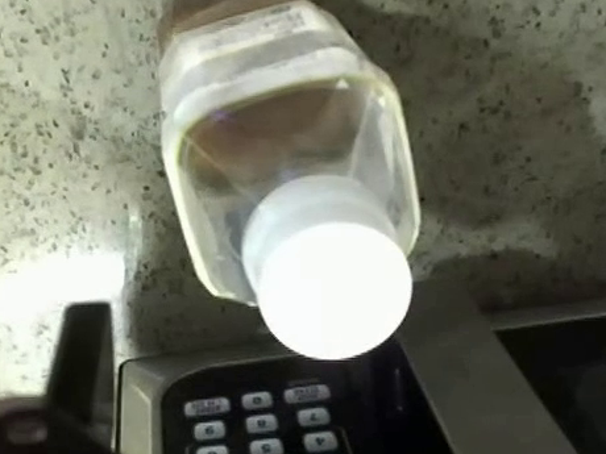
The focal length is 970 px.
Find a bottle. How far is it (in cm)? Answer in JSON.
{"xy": [285, 150], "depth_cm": 21.6}
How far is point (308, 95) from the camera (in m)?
0.223
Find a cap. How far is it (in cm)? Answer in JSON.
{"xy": [327, 265], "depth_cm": 19.1}
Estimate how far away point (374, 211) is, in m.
0.194
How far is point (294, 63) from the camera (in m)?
0.231
